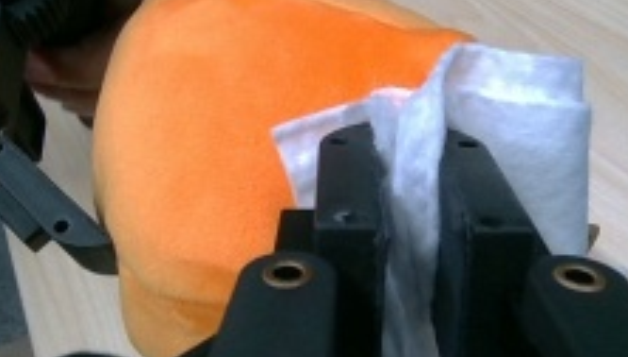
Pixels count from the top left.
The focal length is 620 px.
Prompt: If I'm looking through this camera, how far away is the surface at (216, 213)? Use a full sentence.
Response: From the viewpoint of this photo, the surface at (216, 213) is 11.8 centimeters away.

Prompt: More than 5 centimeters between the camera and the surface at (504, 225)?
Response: yes

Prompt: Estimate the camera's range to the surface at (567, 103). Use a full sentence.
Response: From where the picture was taken, the surface at (567, 103) is about 10.9 centimeters away.

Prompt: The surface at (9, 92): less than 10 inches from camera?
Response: yes

